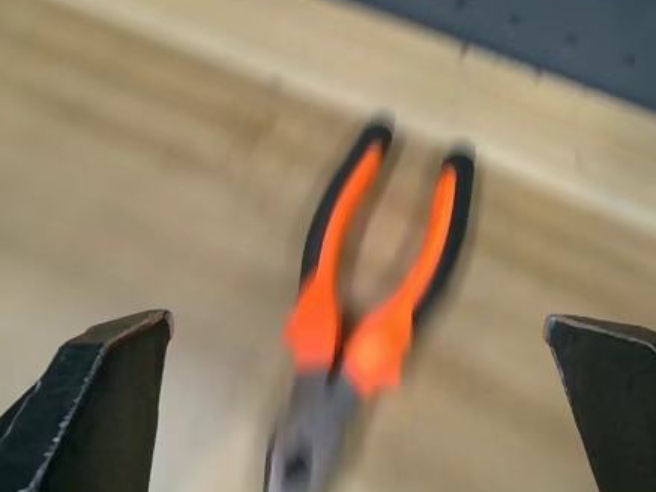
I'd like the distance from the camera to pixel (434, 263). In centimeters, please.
about 21.8 centimeters
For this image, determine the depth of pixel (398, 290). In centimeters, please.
about 22.4 centimeters
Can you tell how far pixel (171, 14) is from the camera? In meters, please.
about 0.282 meters
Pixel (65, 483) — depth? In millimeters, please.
about 61 millimeters
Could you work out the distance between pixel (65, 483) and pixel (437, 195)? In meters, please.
about 0.192 meters
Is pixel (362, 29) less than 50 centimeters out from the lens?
yep
